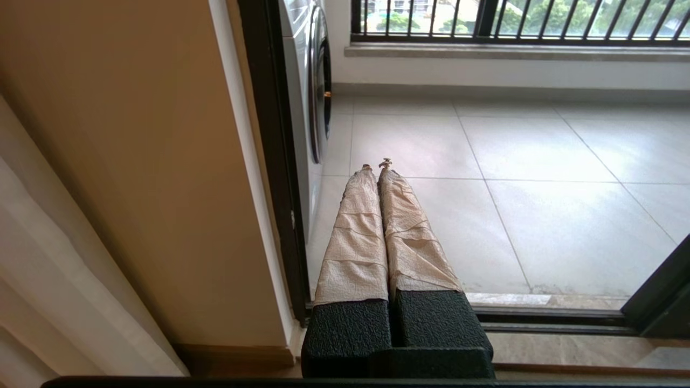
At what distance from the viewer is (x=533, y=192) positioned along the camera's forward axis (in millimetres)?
1412

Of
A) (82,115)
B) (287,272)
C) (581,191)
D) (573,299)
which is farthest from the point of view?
(581,191)

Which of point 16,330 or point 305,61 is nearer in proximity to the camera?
point 16,330

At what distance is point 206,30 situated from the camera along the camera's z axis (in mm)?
353

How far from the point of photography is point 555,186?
56.23 inches

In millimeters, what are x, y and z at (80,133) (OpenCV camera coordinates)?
(-325, -79, 422)

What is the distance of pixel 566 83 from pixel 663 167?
65.7cm

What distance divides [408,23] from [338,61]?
1.390ft

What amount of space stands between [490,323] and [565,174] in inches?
33.44

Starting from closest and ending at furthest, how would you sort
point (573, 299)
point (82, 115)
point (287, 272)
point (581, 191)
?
point (82, 115)
point (287, 272)
point (573, 299)
point (581, 191)

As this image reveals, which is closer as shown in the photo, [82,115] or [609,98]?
[82,115]

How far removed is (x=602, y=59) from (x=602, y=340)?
155.2cm

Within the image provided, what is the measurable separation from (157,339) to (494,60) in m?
1.937

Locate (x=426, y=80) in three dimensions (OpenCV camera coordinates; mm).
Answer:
(438, -659, 1957)

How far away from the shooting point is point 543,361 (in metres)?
0.900

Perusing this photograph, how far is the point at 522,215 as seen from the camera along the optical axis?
132.5 centimetres

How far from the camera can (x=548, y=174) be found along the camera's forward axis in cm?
148.6

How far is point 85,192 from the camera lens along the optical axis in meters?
0.478

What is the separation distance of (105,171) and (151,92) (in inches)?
5.66

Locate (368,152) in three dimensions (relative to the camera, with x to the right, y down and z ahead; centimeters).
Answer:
(10.1, -21.5, 164.9)

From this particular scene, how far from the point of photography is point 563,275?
1.141 m

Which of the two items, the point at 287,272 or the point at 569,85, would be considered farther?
the point at 569,85

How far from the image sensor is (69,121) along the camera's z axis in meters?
0.412
